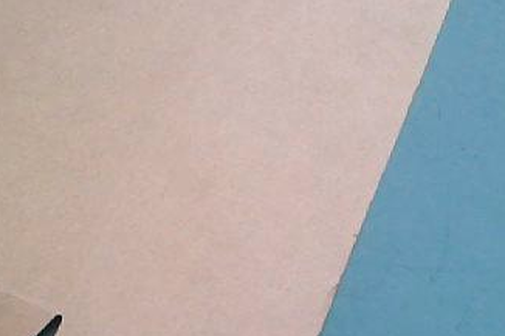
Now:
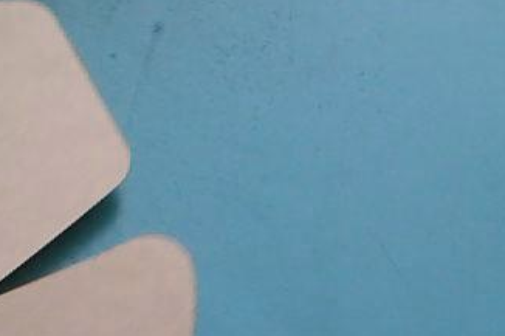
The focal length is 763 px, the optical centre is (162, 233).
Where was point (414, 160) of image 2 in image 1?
out of view
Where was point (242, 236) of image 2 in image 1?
out of view
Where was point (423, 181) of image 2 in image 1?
out of view
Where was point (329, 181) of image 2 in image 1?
out of view
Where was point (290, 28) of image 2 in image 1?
out of view
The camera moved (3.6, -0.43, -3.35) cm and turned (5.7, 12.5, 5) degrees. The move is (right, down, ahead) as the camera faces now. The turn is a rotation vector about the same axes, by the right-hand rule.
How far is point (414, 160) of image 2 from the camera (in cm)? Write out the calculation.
Match in image 1: out of view, so can't triangulate
Depth by eye ≈ 45.5 cm
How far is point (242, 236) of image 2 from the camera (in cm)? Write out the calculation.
Match in image 1: out of view, so can't triangulate
Depth by eye ≈ 40.9 cm
